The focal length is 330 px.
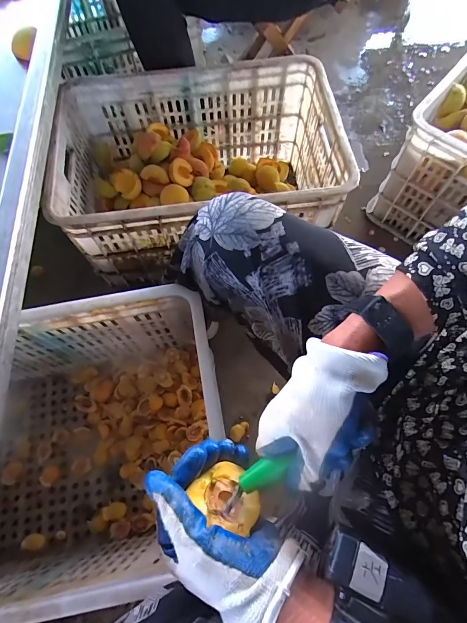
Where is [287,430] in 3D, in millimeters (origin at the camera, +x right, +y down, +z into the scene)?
(40, 88, 248)

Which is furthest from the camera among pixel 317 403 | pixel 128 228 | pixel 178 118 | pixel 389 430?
pixel 178 118

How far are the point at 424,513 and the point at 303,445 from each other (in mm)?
154

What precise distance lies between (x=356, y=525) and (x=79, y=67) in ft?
3.462

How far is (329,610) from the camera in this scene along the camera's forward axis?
22.9 cm

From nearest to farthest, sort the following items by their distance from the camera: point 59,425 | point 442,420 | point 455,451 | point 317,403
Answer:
1. point 317,403
2. point 455,451
3. point 442,420
4. point 59,425

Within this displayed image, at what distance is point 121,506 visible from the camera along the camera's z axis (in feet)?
2.002

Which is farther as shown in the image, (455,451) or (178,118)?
(178,118)

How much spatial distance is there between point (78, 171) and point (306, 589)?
74.7cm

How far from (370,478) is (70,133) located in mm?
780

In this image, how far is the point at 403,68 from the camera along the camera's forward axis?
3.422 feet

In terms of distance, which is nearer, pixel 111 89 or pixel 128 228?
pixel 128 228

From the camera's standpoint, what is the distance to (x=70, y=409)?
678 mm

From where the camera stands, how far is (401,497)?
30.5 cm

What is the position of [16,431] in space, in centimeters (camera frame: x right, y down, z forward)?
(-43.9, 24.3, 67.4)

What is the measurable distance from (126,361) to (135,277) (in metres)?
0.193

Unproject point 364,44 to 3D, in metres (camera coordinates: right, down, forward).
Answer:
(0.432, -0.875, 1.094)

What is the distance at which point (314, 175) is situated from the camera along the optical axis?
2.381 ft

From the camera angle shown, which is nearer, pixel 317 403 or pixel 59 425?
pixel 317 403

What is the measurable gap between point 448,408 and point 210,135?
2.516ft

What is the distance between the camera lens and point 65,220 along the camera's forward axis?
1.772ft

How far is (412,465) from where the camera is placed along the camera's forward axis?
0.295 m

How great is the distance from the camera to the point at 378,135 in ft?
3.027
